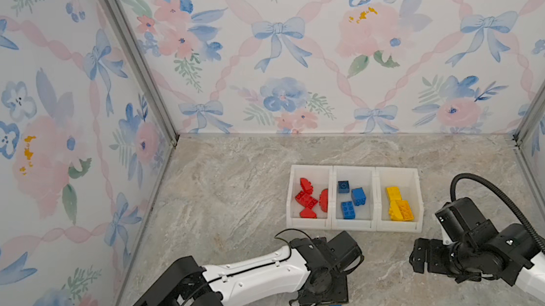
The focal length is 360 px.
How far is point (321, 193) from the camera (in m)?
1.055
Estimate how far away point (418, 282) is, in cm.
91.3
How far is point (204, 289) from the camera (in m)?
0.478
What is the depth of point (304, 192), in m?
1.066
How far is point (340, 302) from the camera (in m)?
0.774
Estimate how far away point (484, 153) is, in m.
1.193
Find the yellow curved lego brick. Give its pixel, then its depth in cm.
(407, 215), 101.1 cm
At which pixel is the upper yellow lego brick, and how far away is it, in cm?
(395, 194), 106.0 cm
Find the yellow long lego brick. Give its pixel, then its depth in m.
(395, 215), 1.004 m
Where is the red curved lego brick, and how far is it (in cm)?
(307, 189), 106.9 cm
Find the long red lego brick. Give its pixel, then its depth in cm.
(305, 197), 105.1 cm
